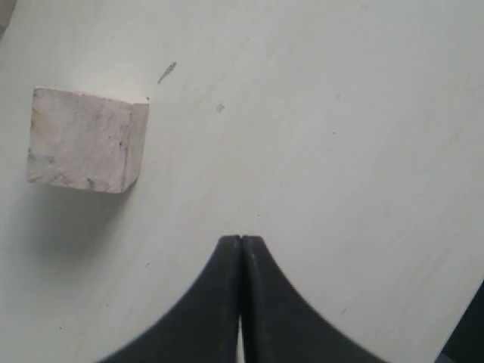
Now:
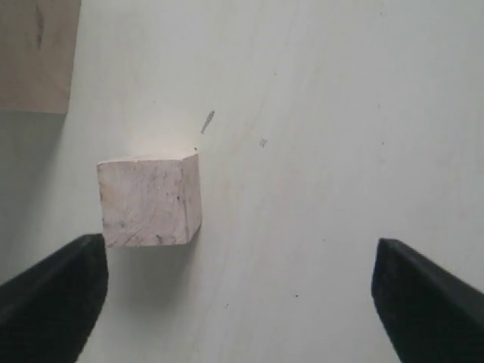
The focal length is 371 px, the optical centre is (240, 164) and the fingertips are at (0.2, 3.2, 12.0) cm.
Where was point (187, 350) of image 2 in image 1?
[96, 304]
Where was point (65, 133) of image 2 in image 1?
[1, 47]
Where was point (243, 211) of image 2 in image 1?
[184, 172]
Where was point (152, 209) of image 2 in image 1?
[88, 150]
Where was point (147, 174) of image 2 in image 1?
[90, 111]
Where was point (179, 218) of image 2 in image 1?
[117, 166]
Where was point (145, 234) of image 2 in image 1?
[75, 175]
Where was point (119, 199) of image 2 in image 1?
[52, 131]
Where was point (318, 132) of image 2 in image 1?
[276, 110]
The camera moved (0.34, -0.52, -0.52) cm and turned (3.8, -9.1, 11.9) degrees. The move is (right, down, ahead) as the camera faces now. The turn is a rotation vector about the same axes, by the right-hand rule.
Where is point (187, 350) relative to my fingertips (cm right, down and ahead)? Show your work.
Same point in image 1: (96, 304)
Lens distortion: small
With the camera's turn undone = (96, 304) rotated by (-3.8, 9.1, -11.9) degrees = (190, 347)
Disparity in x = 190 − 187 = 3 px, too small to triangulate
Depth by eye ≈ 21.5 cm
Right of the camera ≈ -3.0 cm
Down from the camera ≈ 10.6 cm
From the fingertips = (right, down, depth) − fingertips = (-3.0, 10.6, 21.5) − (0.2, 3.2, 12.0) = (-3.2, 7.4, 9.5) cm
Between the fingers? no
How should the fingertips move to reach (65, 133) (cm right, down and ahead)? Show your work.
Same point in image 1: (1, 47)
Lens distortion: small
With the camera's turn undone = (1, 47) rotated by (-3.8, 9.1, -11.9) degrees = (65, 123)
Disparity in y = 123 − 133 = -10 px
Pixels from centre = 123 − 164 = -41 px
Depth = (focal length × move down − pixels from centre × move ahead) / disparity = (371 × (-0.52) − (-41) × (-0.52)) / (-10) = (-192.92 − 21.32) / (-10) = -214.24 / (-10) = 21.4 cm
Right of the camera = (x − centre x) × depth / focal length = (65 − 240) × 21.4 / 371 = -10.1 cm
Down from the camera = (y − centre y) × depth / focal length = (133 − 164) × 21.4 / 371 = -1.8 cm
From the fingertips = (right, down, depth) − fingertips = (-10.1, -1.8, 21.4) − (0.2, 3.2, 12.0) = (-10.3, -5.0, 9.4) cm
Between the fingers? no
